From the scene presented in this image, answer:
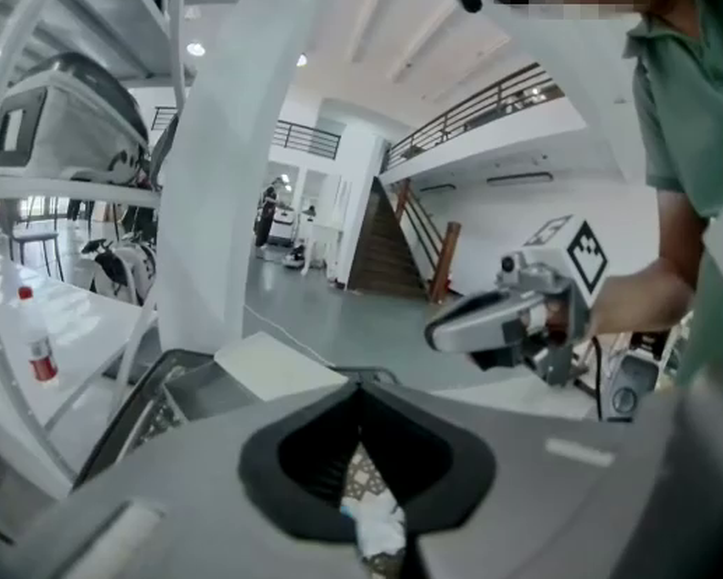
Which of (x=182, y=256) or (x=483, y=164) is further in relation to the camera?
(x=483, y=164)

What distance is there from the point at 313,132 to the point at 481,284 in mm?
5480

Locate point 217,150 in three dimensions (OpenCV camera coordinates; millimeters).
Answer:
(-349, -340, 393)

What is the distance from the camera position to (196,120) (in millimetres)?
348

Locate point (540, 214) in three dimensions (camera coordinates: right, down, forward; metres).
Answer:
(2.882, -1.172, 2.727)

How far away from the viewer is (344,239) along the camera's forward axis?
2815 mm

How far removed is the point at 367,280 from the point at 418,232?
5.773 ft

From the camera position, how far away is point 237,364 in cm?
39.1

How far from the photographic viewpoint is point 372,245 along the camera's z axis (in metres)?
3.572

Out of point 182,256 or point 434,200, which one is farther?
point 434,200

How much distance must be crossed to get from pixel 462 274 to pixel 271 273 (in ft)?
12.054

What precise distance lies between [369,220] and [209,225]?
7.908 feet

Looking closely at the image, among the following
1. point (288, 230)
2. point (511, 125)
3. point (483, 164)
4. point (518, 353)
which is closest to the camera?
point (518, 353)

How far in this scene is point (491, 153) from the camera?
2.511 meters

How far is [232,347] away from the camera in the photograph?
43.2 cm

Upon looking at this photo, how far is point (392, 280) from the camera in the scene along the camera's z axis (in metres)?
3.345

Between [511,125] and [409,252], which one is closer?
[511,125]

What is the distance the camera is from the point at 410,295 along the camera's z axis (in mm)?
3389

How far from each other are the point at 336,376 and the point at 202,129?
681 mm

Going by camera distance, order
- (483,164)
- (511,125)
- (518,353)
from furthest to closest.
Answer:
(483,164) > (511,125) > (518,353)

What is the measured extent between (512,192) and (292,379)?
4.369 meters

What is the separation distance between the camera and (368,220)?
8.758ft

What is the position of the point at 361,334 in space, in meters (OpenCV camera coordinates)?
(0.002, 0.373, 1.710)
